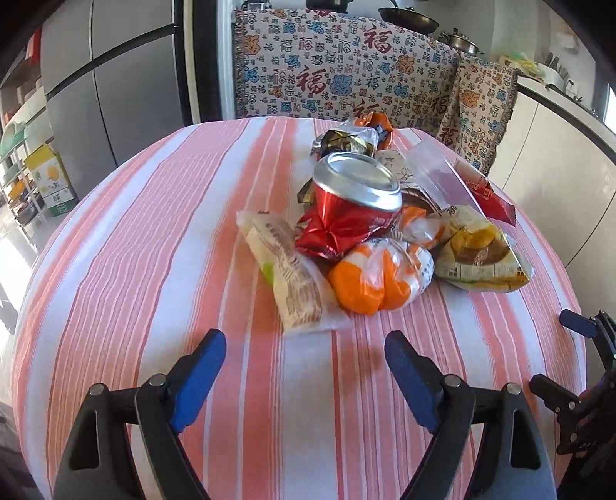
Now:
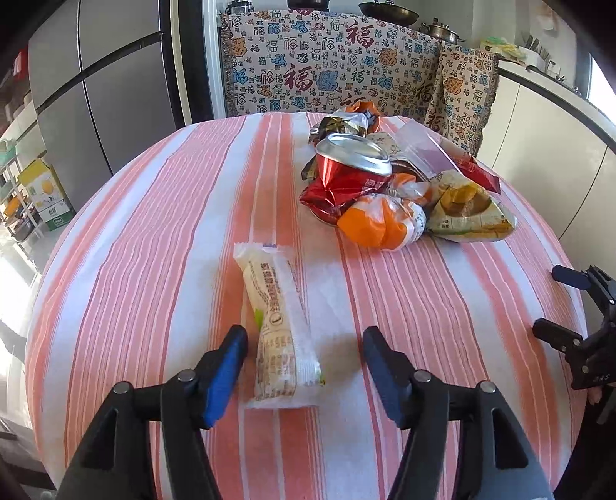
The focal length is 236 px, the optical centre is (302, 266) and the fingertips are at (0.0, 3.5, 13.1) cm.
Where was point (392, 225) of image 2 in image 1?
[393, 287]
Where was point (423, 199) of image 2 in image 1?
[433, 241]
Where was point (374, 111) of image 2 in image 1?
[387, 126]
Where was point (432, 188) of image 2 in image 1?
[443, 225]
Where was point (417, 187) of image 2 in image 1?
[427, 227]
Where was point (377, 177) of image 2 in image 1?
[383, 213]
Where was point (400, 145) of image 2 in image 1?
[412, 168]
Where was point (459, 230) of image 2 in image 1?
[468, 279]
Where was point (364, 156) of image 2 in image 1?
[369, 187]
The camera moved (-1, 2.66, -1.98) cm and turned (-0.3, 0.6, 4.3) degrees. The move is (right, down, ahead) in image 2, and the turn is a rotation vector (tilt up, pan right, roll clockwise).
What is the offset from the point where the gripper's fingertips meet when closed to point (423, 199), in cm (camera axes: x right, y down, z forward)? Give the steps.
In image 1: (433, 241)
Lens distortion: too large to triangulate
Depth ≈ 16.6 cm
Right of the camera ≈ 9.7 cm
Down from the camera ≈ -5.4 cm
Offset = (right, down, depth) − fingertips = (9.7, -5.4, 16.6) − (0.0, 3.5, 13.1) = (9.7, -8.9, 3.5) cm
Between the fingers? no
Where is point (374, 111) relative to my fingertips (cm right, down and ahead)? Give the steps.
In image 1: (387, 126)
Lens distortion: too large to triangulate
Depth ≈ 23.1 cm
Right of the camera ≈ 8.8 cm
Down from the camera ≈ -18.7 cm
Offset = (right, down, depth) − fingertips = (8.8, -18.7, 23.1) − (0.0, 3.5, 13.1) = (8.8, -22.2, 10.0) cm
Between the fingers? no
